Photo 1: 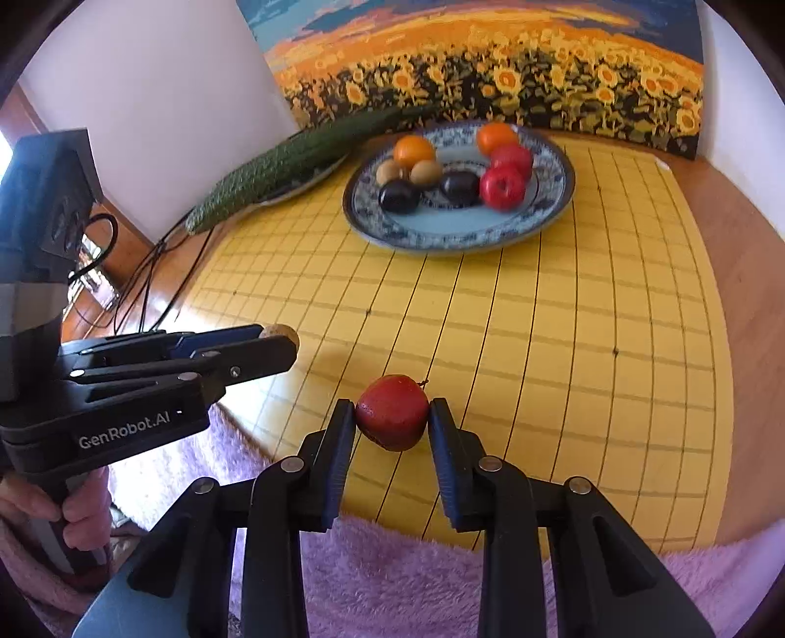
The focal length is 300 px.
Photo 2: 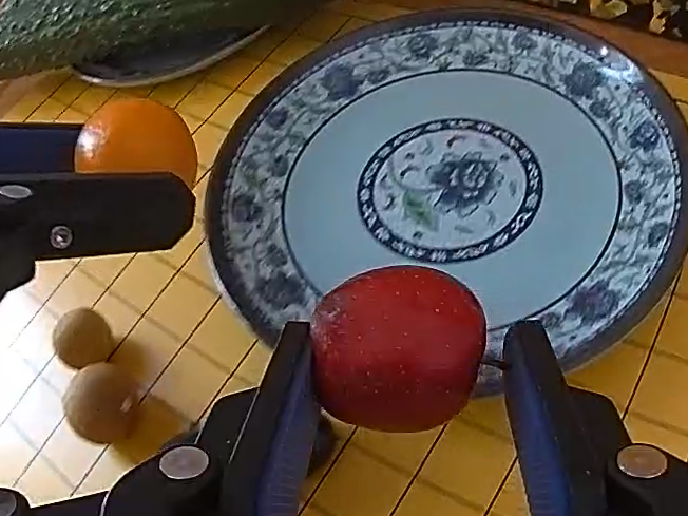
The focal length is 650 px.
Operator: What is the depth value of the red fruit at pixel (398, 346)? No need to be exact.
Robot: ~10 centimetres
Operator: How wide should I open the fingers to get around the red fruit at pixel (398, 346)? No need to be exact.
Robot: ~3 centimetres
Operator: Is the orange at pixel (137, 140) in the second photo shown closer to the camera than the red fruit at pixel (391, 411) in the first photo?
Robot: No
